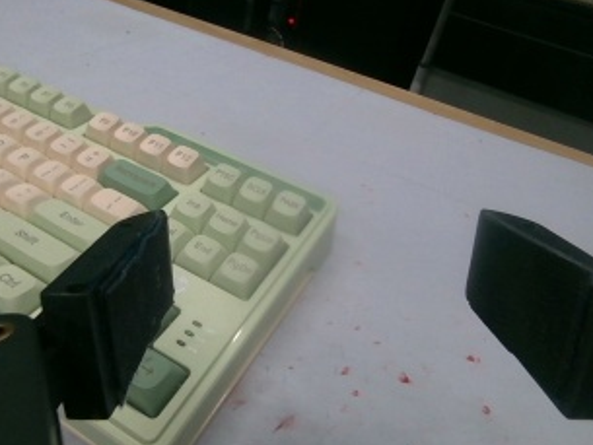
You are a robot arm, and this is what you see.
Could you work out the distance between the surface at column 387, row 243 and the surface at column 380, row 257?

0.015 meters

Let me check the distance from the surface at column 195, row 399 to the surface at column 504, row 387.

0.143 meters

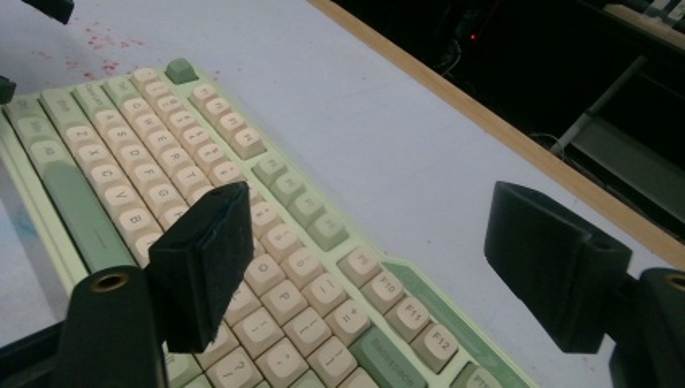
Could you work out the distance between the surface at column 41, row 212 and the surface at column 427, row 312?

0.206 meters

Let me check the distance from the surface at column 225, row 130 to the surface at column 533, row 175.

0.316 meters

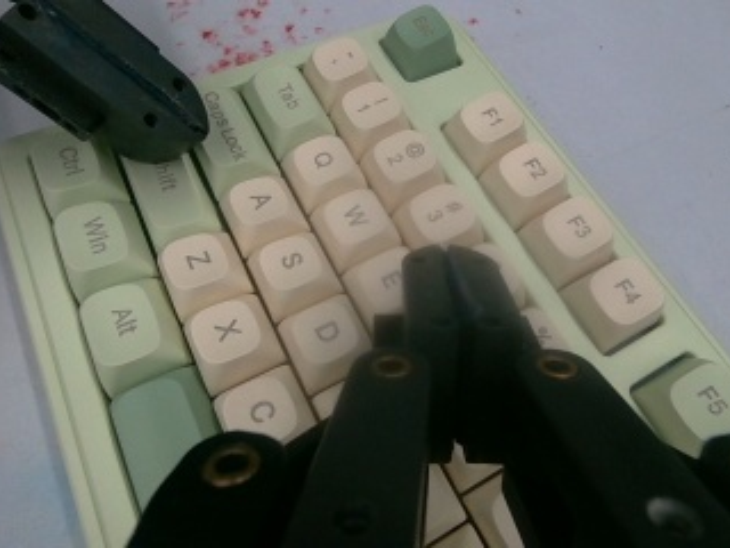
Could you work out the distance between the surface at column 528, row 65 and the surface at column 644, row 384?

0.142 meters

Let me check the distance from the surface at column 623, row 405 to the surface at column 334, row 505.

0.038 meters

